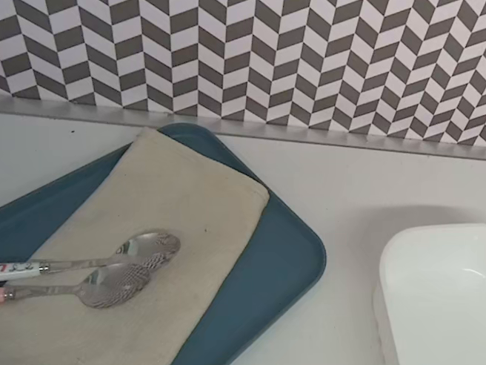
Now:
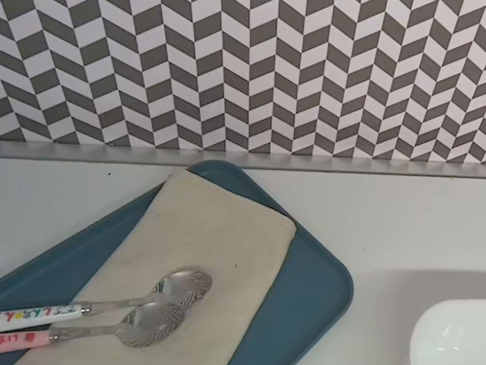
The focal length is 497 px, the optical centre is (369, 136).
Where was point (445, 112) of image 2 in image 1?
[424, 88]
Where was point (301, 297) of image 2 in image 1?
[272, 265]
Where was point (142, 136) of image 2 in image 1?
[109, 95]
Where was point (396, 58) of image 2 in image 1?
[378, 29]
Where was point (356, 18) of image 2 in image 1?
out of view
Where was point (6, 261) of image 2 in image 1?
out of view
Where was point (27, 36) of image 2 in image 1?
out of view
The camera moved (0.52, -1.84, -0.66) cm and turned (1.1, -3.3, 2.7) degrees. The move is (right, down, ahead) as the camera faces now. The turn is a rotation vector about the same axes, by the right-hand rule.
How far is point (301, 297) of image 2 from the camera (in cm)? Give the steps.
Same point in image 1: (272, 265)
Lens distortion: small, but non-square pixels can throw off triangulation
Depth ≈ 48.9 cm
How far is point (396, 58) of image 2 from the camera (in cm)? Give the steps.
Same point in image 1: (378, 29)
Lens distortion: small, but non-square pixels can throw off triangulation
Depth ≈ 52.6 cm
